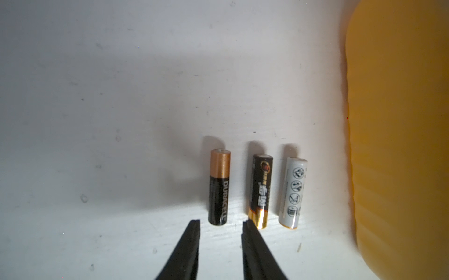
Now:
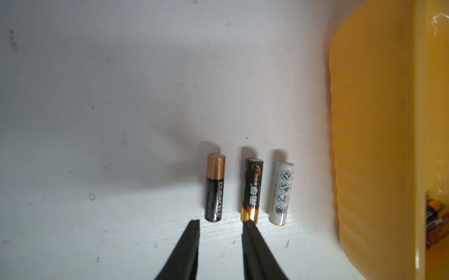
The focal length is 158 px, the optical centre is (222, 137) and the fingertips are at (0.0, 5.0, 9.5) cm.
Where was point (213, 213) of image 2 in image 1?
[218, 216]
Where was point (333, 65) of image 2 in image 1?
[351, 48]
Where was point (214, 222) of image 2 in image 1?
[218, 225]
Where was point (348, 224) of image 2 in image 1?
[366, 224]
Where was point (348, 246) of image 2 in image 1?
[365, 248]
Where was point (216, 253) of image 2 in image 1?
[221, 258]
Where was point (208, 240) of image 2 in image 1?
[212, 244]
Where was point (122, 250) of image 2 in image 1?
[119, 256]
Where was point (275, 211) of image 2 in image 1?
[287, 213]
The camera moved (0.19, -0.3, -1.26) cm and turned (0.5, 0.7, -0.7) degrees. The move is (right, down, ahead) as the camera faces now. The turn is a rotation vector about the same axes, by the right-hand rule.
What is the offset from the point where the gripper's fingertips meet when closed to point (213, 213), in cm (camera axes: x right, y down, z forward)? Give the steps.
Match in image 1: (218, 216)
Lens distortion: small
Without the rotation = (218, 216) rotated by (-0.5, -0.7, 0.7) degrees = (215, 218)
Parallax in y = 218 - 213 = 5 px, too small to triangulate
Depth ≈ 12.1 cm
Right of the camera ≈ -0.7 cm
Down from the camera ≈ 5.5 cm
Offset = (right, down, depth) - fingertips = (-0.7, 5.5, 12.1) - (0.0, 5.0, 9.5) = (-0.7, 0.5, 2.6) cm
Is that point where the fingertips would close? no
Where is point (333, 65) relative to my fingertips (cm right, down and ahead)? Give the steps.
Match in image 1: (351, 48)
Lens distortion: small
Without the rotation = (351, 48) rotated by (-0.5, -0.7, 0.7) degrees = (348, 52)
Parallax in x = 348 - 333 = 15 px
Pixels from centre = 348 - 222 = 126 px
Depth = (focal length · move right - pixels from centre · move ahead) / parallax = (158 · 0.19 - 126 · (-1.26)) / 15 = (30.02 - (-158.76)) / 15 = 188.78 / 15 = 12.6 cm
Right of the camera ≈ 8.9 cm
Down from the camera ≈ -5.4 cm
Offset = (right, down, depth) - fingertips = (8.9, -5.4, 12.6) - (0.0, 5.0, 9.5) = (8.9, -10.4, 3.1) cm
Is that point where the fingertips would close? no
